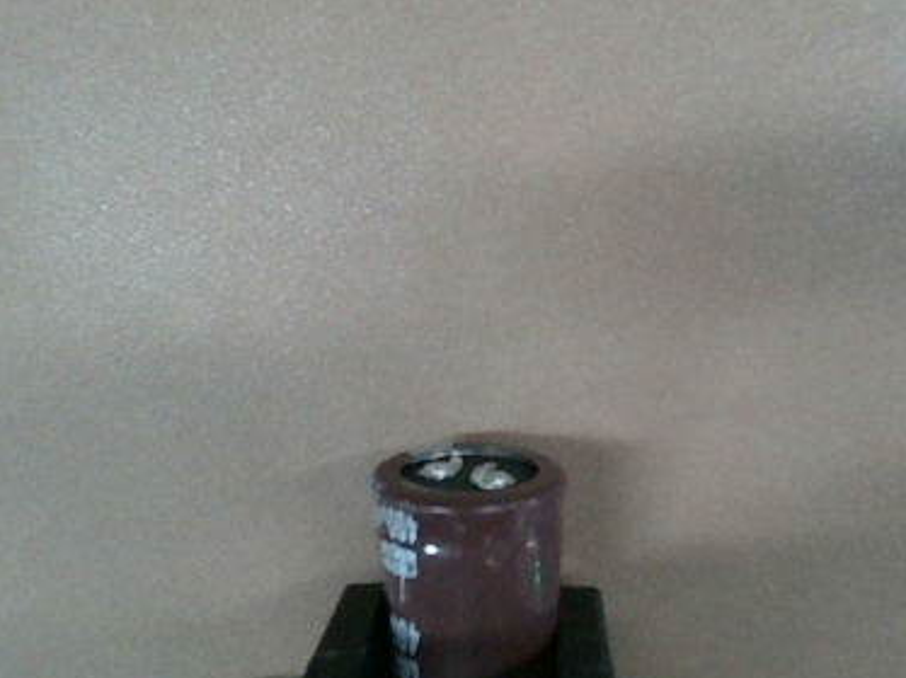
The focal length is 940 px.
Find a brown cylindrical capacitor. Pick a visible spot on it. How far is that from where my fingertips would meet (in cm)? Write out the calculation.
Where the fingertips would meet: pixel (469, 672), depth ≈ 16.4 cm
Brown cylindrical capacitor: pixel (468, 514), depth ≈ 13.3 cm
Ahead = object depth - fingertip depth = 13.3 - 16.4 = -3.1 cm
Right of the fingertips ≈ 0.2 cm
Down from the fingertips ≈ -3.4 cm
Distance = √(ahead² + right² + down²) = √((-3.1)² + 0.2² + (-3.4)²) = 4.6 cm
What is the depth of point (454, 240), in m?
0.16
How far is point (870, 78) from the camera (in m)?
0.15
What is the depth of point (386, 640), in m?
0.15
